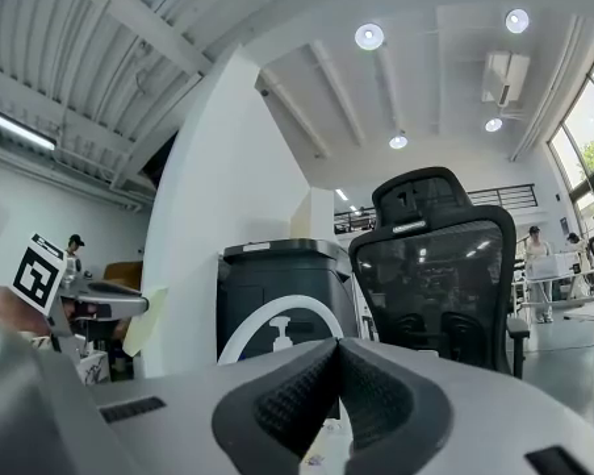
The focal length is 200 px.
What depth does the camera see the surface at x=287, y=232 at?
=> About 115.0 inches.
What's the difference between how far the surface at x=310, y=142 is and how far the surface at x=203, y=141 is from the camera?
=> About 251.2 inches.
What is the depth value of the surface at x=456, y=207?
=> About 17.1 inches.
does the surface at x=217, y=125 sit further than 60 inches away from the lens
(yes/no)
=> No.
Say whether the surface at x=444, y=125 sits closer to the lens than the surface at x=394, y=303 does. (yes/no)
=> No.
